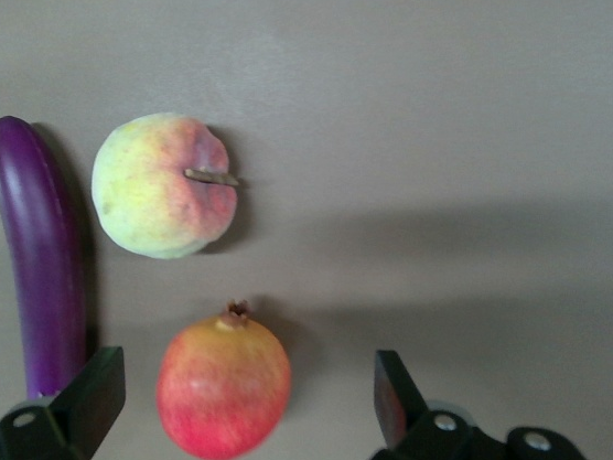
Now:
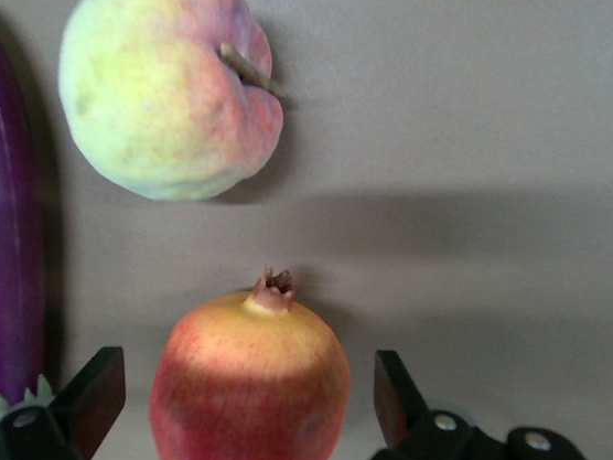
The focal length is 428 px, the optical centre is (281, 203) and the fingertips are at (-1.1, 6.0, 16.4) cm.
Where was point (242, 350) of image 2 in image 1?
[211, 354]
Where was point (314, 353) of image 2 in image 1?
[258, 354]
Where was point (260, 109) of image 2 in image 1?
[216, 199]
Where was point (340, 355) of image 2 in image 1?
[279, 354]
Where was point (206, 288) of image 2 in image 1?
[195, 313]
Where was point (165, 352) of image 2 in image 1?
[165, 358]
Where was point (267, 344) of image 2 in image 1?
[227, 349]
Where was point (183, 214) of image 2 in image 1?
[176, 262]
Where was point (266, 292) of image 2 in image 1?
[228, 315]
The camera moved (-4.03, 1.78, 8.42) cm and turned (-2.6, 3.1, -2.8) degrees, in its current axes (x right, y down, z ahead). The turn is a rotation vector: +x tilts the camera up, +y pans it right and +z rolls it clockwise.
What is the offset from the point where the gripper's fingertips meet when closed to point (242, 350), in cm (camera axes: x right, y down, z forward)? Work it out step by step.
Match in image 1: (211, 354)
Lens distortion: small
Without the rotation = (211, 354) rotated by (2.6, -3.1, 2.8) degrees = (181, 330)
Disparity in x = 181 - 242 = -61 px
Pixels from centre = 181 - 281 = -100 px
Depth = (focal length * move right - pixels from centre * move ahead) / disparity = (428 * (-4.03) - (-100) * 8.42) / (-61) = (-1724.84 - (-842)) / (-61) = -882.84 / (-61) = 14.5 cm
Right of the camera = (x - centre x) * depth / focal length = (242 - 281) * 14.5 / 428 = -1.3 cm
Down from the camera = (y - centre y) * depth / focal length = (350 - 203) * 14.5 / 428 = 5.0 cm
Offset = (right, down, depth) - fingertips = (-1.3, 5.0, 14.5) - (-1.1, 6.0, 16.4) = (-0.2, -1.0, -1.9) cm
If I closed now, would that point be between the fingertips? maybe
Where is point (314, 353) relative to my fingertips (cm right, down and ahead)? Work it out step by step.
Match in image 1: (258, 354)
Lens distortion: small
Without the rotation = (258, 354) rotated by (2.6, -3.1, 2.8) degrees = (228, 331)
Disparity in x = 228 - 314 = -86 px
Pixels from centre = 228 - 281 = -53 px
Depth = (focal length * move right - pixels from centre * move ahead) / disparity = (428 * (-4.03) - (-53) * 8.42) / (-86) = (-1724.84 - (-446.26)) / (-86) = -1278.58 / (-86) = 14.9 cm
Right of the camera = (x - centre x) * depth / focal length = (314 - 281) * 14.9 / 428 = 1.1 cm
Down from the camera = (y - centre y) * depth / focal length = (353 - 203) * 14.9 / 428 = 5.2 cm
Offset = (right, down, depth) - fingertips = (1.1, 5.2, 14.9) - (-1.1, 6.0, 16.4) = (2.2, -0.8, -1.5) cm
If I closed now, would that point be between the fingertips? maybe
